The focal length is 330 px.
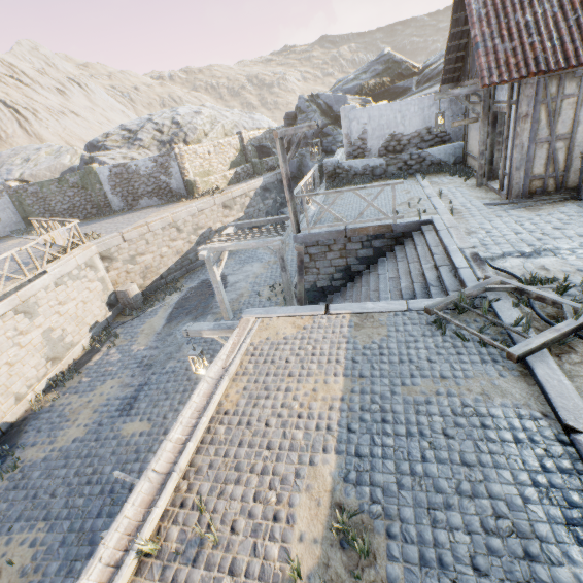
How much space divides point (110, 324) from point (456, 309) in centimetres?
1440

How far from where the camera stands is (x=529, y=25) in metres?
8.13

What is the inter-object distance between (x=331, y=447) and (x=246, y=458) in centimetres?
95

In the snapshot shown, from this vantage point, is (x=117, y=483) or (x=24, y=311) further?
(x=24, y=311)

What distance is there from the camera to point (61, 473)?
7.91 metres

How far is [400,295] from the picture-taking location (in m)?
7.83

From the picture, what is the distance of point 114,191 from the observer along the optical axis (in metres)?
22.0

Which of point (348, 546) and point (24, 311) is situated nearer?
point (348, 546)

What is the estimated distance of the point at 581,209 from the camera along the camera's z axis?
7.95 metres

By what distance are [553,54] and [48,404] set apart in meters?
16.8

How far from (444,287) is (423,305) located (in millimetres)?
1220

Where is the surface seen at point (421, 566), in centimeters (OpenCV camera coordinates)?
(100, 212, 255)

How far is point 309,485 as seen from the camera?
325 centimetres

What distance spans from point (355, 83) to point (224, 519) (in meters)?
30.7

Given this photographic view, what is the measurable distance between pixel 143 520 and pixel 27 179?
95.6ft

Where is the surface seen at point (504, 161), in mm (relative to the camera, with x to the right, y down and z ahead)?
(5927, -3635, 9457)

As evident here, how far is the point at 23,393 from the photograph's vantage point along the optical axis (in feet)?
34.1

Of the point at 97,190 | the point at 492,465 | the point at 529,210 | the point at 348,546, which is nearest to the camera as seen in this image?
the point at 348,546

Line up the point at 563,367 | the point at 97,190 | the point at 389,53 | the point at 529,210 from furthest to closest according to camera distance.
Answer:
the point at 389,53 → the point at 97,190 → the point at 529,210 → the point at 563,367

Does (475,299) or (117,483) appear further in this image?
(117,483)

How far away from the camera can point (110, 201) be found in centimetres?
2238

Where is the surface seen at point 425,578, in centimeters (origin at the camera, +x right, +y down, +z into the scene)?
(100, 215, 248)

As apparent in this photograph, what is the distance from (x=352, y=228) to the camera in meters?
9.90
